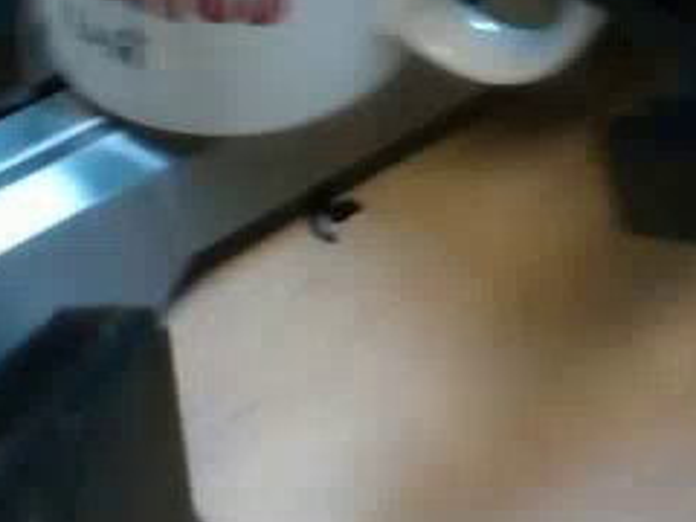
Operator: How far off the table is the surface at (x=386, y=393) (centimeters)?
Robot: 0.0 centimeters
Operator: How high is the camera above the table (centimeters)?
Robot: 34.0 centimeters
